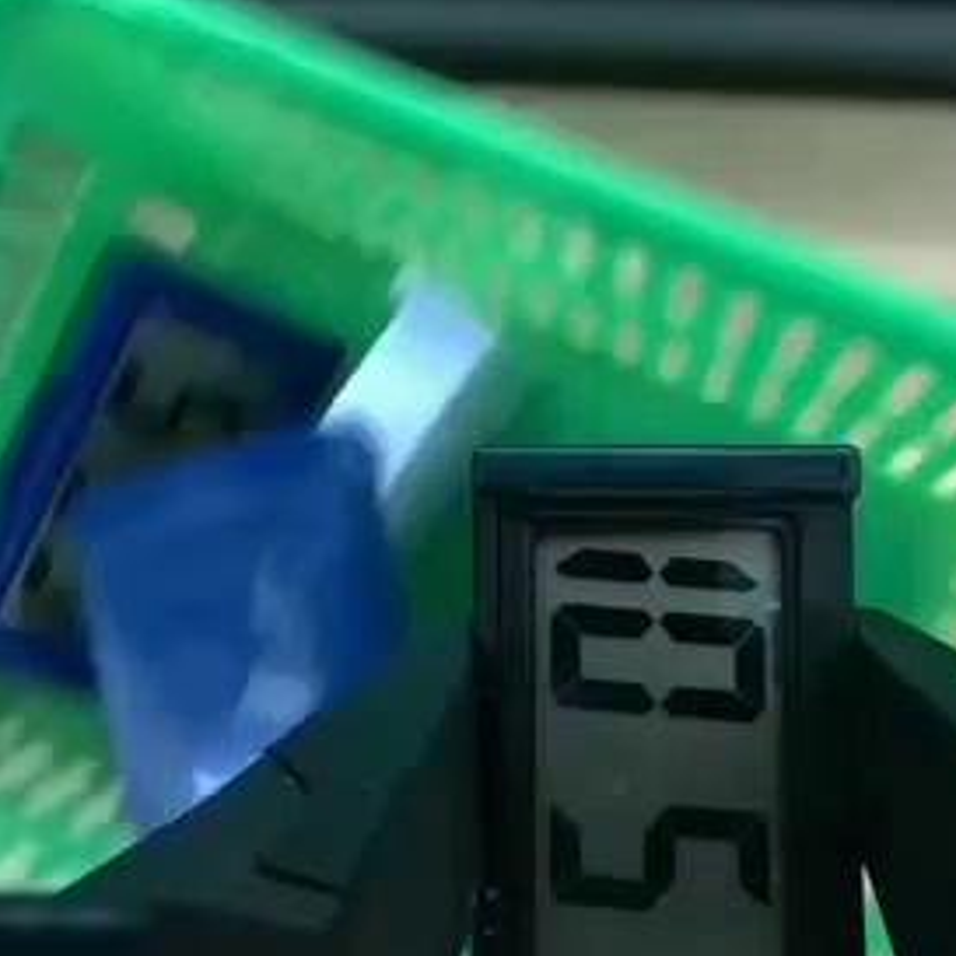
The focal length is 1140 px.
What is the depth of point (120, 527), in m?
0.129
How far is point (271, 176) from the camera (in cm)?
15.9
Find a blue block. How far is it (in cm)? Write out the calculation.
Position in the image: (243, 579)
Edges: (92, 657), (396, 588)
Apparent size = √((396 − 92)² + (657 − 588)²) = 312 px
Real size ≈ 3.5 cm
Depth = focal length × real size ÷ apparent size = 1140 × 3.5 ÷ 312 = 12.8 cm
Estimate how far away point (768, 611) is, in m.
0.096
